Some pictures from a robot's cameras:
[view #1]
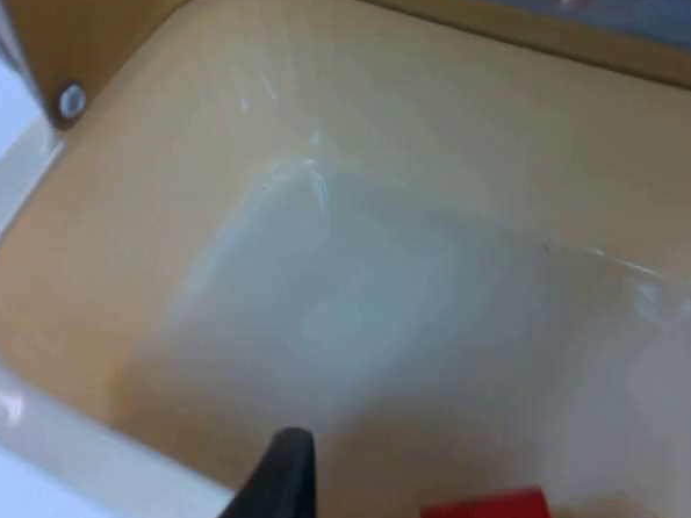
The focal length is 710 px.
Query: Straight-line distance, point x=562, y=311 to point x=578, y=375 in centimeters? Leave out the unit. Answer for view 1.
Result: 3.7
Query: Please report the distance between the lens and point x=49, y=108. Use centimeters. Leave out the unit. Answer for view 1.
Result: 27.4
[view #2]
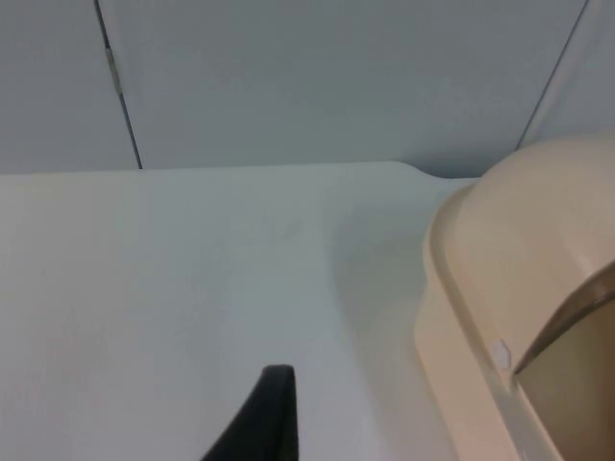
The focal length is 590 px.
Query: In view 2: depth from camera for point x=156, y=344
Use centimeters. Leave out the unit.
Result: 48.0
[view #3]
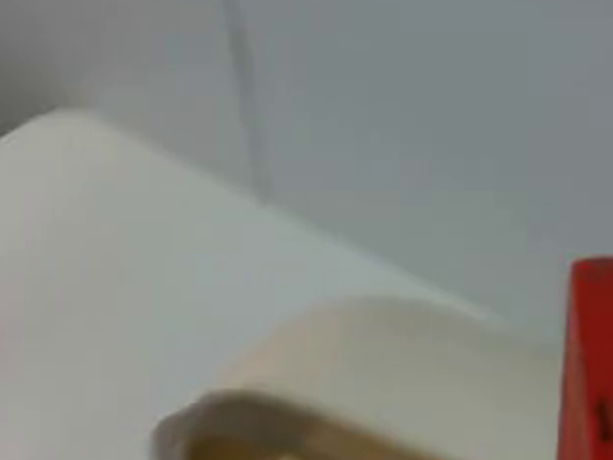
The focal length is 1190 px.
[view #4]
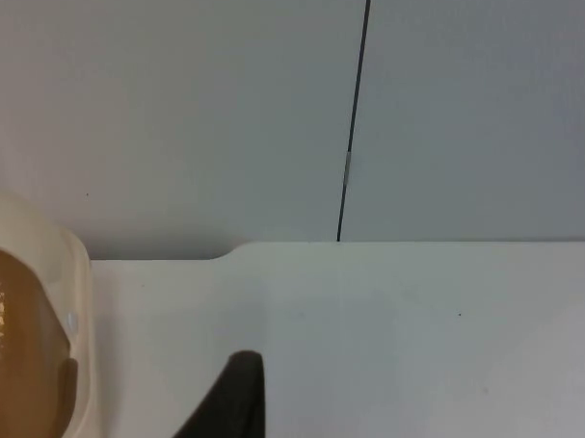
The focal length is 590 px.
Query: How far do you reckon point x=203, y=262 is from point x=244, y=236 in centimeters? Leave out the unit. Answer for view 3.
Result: 3.8
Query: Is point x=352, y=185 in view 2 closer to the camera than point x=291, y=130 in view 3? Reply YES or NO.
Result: YES
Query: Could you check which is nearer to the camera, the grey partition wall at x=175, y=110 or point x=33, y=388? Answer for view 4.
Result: point x=33, y=388
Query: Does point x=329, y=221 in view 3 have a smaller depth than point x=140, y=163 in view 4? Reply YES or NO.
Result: NO
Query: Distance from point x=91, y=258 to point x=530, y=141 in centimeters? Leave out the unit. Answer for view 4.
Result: 52.6
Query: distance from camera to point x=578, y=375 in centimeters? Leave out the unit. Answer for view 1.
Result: 36.7
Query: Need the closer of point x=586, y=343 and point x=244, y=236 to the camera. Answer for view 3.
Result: point x=586, y=343
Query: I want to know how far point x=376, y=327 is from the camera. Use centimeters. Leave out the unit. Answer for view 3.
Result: 77.4
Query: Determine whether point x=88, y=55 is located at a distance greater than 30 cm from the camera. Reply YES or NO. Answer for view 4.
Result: YES
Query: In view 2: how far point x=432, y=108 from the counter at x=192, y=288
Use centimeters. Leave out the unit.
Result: 28.9
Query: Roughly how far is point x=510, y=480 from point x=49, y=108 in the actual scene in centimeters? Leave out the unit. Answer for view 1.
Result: 26.1
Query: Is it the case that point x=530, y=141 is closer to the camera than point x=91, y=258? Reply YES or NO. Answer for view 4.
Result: YES
